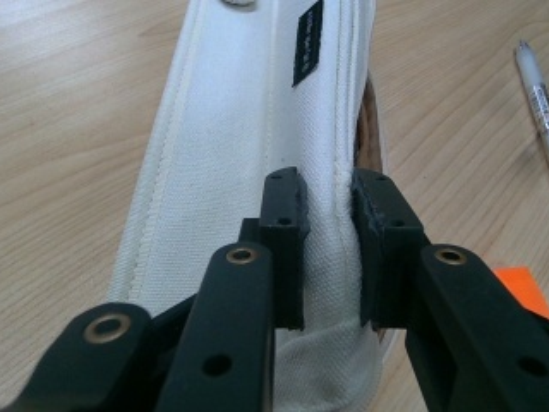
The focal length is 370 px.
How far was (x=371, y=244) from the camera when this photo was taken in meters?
0.088

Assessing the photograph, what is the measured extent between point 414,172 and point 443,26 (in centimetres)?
15.3

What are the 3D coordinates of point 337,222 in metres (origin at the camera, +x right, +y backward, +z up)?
(0.017, -0.101, -0.005)

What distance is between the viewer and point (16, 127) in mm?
192

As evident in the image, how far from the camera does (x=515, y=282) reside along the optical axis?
0.523 feet

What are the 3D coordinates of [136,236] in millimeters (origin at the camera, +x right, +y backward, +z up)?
(-60, -169, -13)

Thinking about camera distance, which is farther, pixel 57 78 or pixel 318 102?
pixel 57 78

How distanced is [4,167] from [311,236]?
158 millimetres

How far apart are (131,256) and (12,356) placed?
5.2cm

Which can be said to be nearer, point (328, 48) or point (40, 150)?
point (328, 48)

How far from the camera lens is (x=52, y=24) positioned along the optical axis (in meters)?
0.232

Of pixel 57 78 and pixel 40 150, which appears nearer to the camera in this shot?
pixel 40 150

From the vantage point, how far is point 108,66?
220 millimetres

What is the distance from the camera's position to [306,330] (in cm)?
9.8

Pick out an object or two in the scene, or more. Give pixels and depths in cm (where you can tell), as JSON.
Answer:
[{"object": "white pencil case", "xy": [254, 129], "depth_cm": 19.5}, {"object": "small black label", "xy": [307, 42], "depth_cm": 15.5}, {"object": "clear pen", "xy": [548, 121]}]

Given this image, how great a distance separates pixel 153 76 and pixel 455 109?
0.188 metres

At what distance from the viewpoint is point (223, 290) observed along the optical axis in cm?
6.6

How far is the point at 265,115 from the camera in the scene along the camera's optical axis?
0.633 ft
